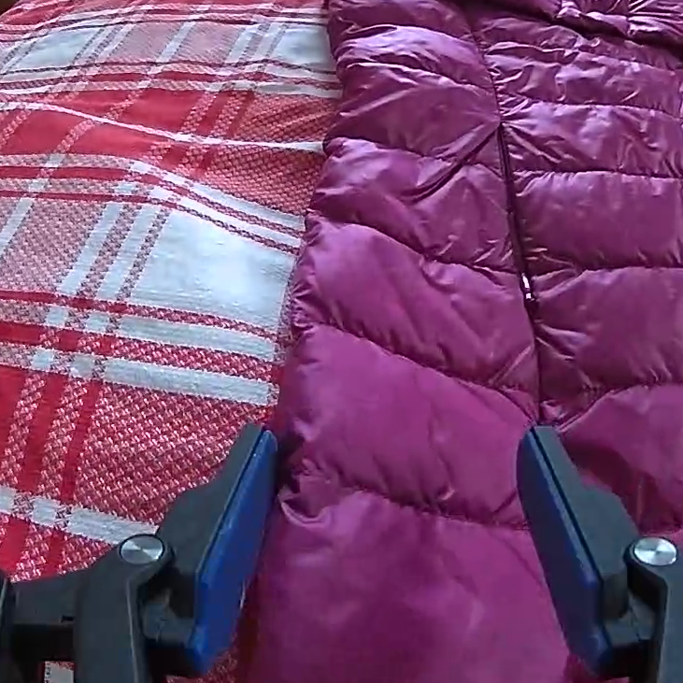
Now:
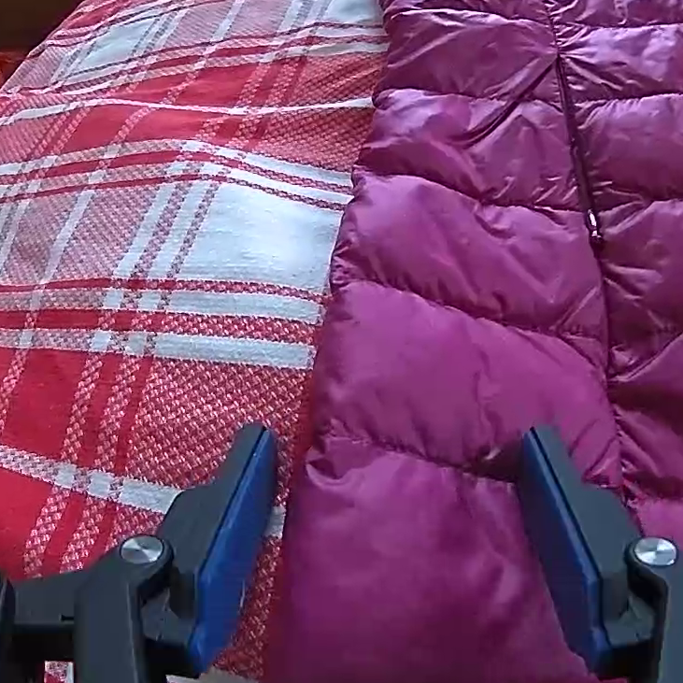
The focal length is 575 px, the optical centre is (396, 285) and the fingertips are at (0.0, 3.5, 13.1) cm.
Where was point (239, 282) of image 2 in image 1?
[194, 313]
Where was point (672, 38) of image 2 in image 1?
[607, 119]
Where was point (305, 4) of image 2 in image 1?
[254, 38]
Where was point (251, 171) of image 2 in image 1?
[200, 201]
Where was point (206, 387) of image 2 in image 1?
[161, 417]
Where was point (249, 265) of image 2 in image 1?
[205, 297]
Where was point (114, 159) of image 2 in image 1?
[57, 169]
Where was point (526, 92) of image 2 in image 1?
[470, 155]
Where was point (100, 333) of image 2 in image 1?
[42, 350]
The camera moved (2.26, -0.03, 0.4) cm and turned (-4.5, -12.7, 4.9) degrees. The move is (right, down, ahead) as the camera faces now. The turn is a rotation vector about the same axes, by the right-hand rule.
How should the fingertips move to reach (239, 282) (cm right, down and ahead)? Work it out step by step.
Same point in image 1: (194, 313)
Lens distortion: small
Corrected for the turn = (194, 313) rotated by (4.5, 12.7, -4.9) degrees = (330, 278)
Shift in x = 330 − 239 = 91 px
Pixels from centre = 330 − 396 = -66 px
Depth = (focal length × move right − pixels from centre × move ahead) / shift = (575 × 2.26 − (-66) × 0.4) / 91 = (1299.5 − (-26.4)) / 91 = 1325.9 / 91 = 14.6 cm
Right of the camera = (x − centre x) × depth / focal length = (239 − 396) × 14.6 / 575 = -4.0 cm
Down from the camera = (y − centre y) × depth / focal length = (282 − 285) × 14.6 / 575 = -0.1 cm
Offset = (right, down, depth) − fingertips = (-4.0, -0.1, 14.6) − (0.0, 3.5, 13.1) = (-4.0, -3.6, 1.5) cm
Would the fingertips close on that exact spot? no
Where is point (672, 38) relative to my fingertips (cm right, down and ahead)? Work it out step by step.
Same point in image 1: (607, 119)
Lens distortion: too large to triangulate
Estimated depth ≈ 20.1 cm
Right of the camera ≈ 11.4 cm
Down from the camera ≈ -10.2 cm
Offset = (right, down, depth) − fingertips = (11.4, -10.2, 20.1) − (0.0, 3.5, 13.1) = (11.4, -13.7, 7.0) cm
Would the fingertips close on that exact spot? no
